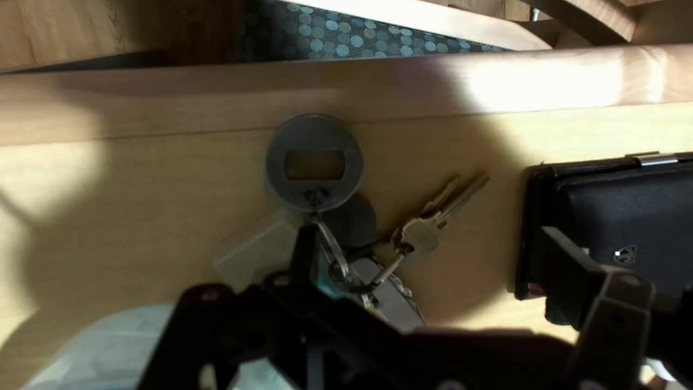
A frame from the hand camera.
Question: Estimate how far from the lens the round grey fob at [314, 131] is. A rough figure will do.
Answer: approximately 7 inches

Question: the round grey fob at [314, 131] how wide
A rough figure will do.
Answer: approximately 2 inches

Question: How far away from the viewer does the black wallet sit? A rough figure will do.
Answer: approximately 8 inches

